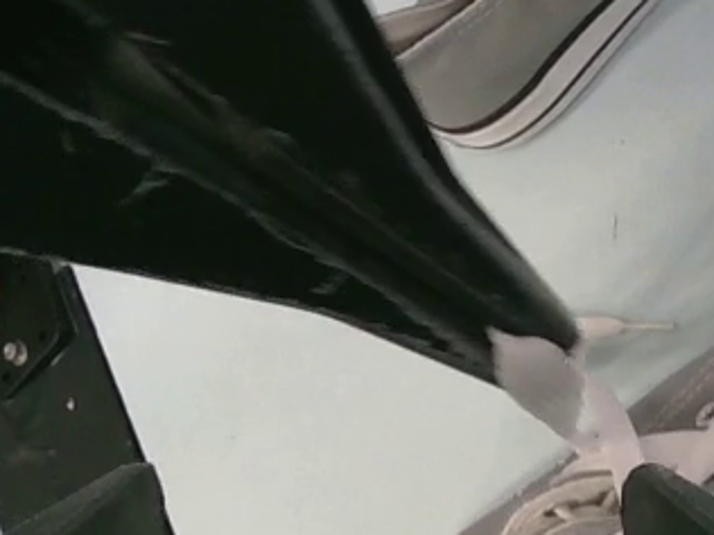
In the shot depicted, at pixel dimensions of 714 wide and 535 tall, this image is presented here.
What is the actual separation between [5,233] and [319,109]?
0.105ft

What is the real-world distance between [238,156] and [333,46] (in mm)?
14

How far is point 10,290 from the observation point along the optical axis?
53.1 centimetres

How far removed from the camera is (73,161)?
8.3 centimetres

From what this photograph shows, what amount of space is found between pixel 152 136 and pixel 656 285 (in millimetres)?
251

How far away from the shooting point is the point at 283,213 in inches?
3.74

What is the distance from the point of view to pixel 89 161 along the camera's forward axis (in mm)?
84

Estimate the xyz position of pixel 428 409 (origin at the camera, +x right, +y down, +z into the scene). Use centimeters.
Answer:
(2.9, 5.7, 35.0)

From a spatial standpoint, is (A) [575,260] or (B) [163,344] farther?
(B) [163,344]

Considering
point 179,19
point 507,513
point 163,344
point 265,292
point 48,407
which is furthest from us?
point 48,407

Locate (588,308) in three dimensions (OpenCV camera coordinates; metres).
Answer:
(0.084, 0.015, 0.318)

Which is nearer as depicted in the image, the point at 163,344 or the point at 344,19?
the point at 344,19

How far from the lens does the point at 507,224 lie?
345mm

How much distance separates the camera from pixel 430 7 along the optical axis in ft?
0.988

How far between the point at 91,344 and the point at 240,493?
0.444ft

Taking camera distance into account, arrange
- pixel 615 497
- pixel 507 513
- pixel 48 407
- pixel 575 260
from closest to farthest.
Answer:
pixel 615 497, pixel 507 513, pixel 575 260, pixel 48 407

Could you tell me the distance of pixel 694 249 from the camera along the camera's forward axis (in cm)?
29.8

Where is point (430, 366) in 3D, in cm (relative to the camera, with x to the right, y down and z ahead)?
(3.0, 4.0, 35.2)

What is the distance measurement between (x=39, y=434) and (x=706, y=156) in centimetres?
38.5

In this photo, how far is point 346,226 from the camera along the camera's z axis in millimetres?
99

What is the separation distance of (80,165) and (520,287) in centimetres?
5.7

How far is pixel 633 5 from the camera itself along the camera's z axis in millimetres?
308

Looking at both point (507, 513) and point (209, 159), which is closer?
point (209, 159)
